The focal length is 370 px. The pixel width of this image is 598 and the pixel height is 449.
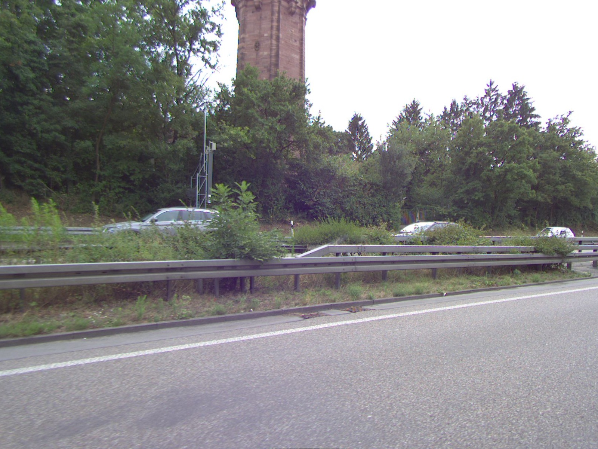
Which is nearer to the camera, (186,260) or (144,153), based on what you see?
(186,260)

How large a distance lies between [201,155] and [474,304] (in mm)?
18852

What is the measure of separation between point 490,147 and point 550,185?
12.2 m

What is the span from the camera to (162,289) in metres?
6.24

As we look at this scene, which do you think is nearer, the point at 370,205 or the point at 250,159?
the point at 250,159

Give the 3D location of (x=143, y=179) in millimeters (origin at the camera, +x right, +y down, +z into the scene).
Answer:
(-9636, -2711, 23206)

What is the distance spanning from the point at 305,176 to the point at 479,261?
19.2 metres

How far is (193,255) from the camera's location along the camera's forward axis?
711 cm

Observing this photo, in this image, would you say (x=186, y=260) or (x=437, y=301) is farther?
(x=437, y=301)

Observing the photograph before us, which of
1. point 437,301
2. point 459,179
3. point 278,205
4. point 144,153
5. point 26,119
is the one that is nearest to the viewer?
point 437,301

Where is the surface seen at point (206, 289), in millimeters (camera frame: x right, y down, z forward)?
(-1694, 1146, 6788)

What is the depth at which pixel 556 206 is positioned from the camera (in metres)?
46.0

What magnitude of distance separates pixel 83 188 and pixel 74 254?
19035 mm

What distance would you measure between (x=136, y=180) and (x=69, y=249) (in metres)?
17.5

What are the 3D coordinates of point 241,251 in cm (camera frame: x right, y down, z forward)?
(-101, 46, 654)

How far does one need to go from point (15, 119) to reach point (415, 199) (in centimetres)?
3683

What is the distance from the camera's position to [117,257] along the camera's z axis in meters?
6.14

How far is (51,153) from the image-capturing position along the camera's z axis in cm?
2051

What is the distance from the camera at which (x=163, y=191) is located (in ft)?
69.3

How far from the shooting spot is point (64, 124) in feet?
65.9

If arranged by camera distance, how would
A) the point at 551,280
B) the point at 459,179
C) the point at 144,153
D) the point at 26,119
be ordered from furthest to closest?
the point at 459,179 > the point at 144,153 > the point at 26,119 > the point at 551,280

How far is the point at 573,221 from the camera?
4974 cm

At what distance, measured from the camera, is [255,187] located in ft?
82.8
